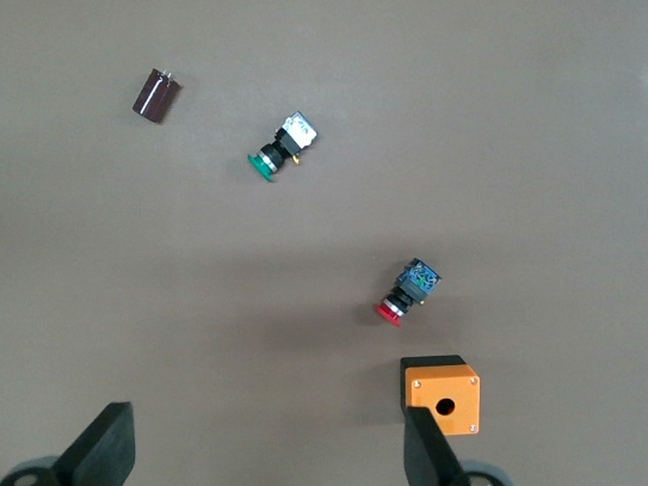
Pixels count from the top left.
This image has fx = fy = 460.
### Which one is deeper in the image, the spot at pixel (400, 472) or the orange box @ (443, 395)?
the spot at pixel (400, 472)

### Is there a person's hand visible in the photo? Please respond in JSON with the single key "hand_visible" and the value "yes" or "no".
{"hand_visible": "no"}

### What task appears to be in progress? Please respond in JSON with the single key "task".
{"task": "picking up or handling electrical parts on a flat surface with a gripper"}

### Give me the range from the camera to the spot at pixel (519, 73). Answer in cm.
53.1 cm

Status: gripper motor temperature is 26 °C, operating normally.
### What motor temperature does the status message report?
26 °C

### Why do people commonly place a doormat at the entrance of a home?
A doormat allows people to wipe dirt and moisture from their shoes before entering.

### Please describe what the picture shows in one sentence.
The picture shows a plain grey surface viewed from above, holding a dark cylindrical component, a push button with a green end, a push button with a red end, and an orange and black box, with two dark gripper fingers at the lower edge.

